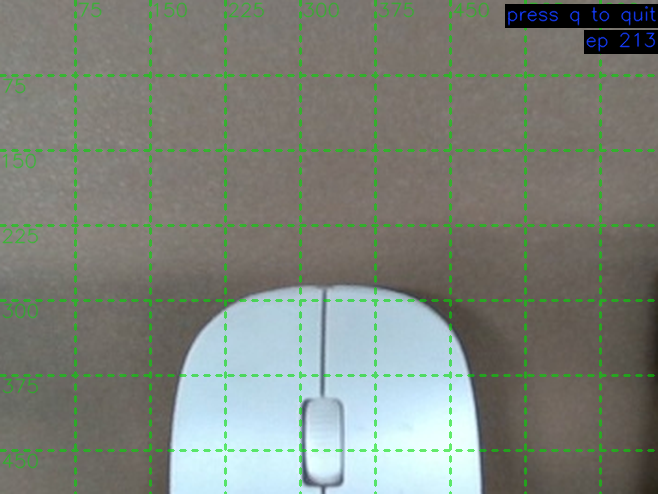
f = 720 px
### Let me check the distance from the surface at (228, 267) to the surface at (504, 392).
0.060 m

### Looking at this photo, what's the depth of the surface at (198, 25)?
0.145 m

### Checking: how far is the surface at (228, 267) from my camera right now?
0.145 m

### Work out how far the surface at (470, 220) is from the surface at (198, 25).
0.064 m

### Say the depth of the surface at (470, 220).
0.140 m

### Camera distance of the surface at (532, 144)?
0.139 m

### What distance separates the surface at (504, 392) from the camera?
0.140 m

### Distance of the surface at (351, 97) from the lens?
0.142 m

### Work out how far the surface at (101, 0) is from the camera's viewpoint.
0.147 m

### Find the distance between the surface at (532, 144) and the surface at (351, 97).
0.036 m

